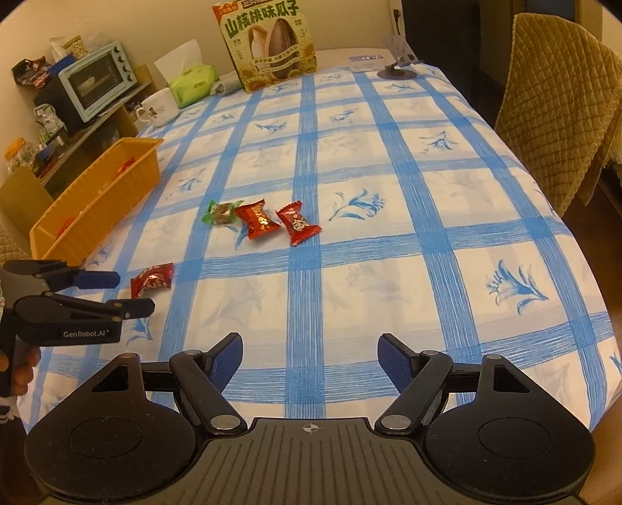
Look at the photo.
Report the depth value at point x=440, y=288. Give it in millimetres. About 213 millimetres.
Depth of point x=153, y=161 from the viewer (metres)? About 0.376 metres.
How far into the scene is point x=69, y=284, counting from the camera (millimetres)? About 216 millimetres.
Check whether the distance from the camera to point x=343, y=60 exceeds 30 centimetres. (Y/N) Y.
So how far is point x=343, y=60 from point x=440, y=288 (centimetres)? About 70.4 centimetres.
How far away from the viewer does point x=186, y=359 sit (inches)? About 3.3 inches.
